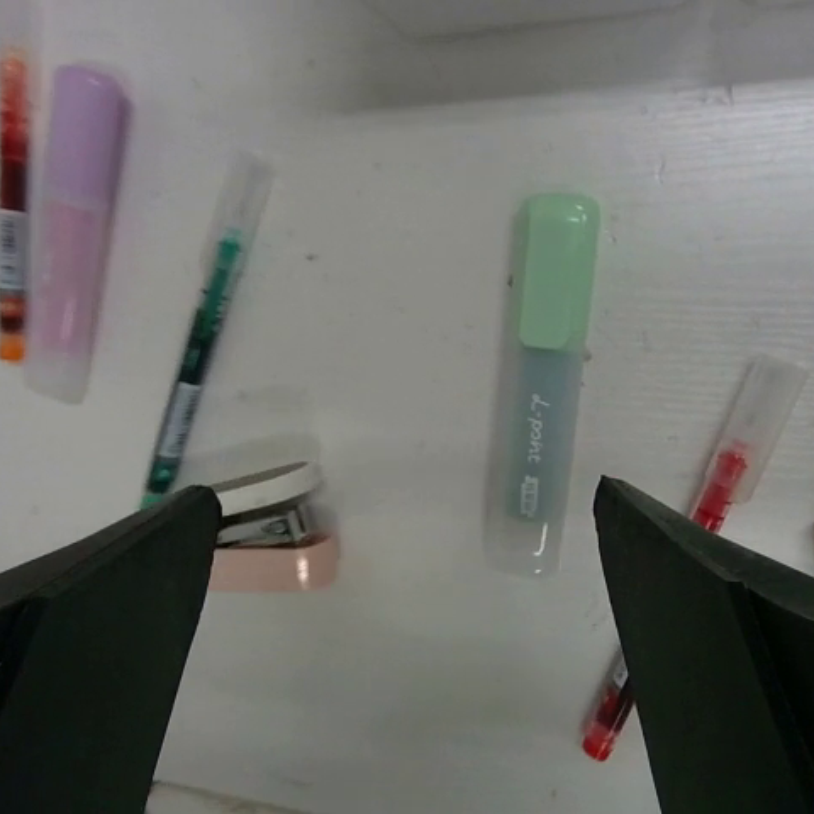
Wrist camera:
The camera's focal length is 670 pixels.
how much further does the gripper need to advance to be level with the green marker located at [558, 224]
That'd be 3.3 inches.
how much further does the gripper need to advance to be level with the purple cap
That'd be 5.9 inches.
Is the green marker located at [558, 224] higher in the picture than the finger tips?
Yes.
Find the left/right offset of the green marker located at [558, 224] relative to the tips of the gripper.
It's 1.7 inches to the right.
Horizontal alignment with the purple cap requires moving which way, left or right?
I'm going with left.
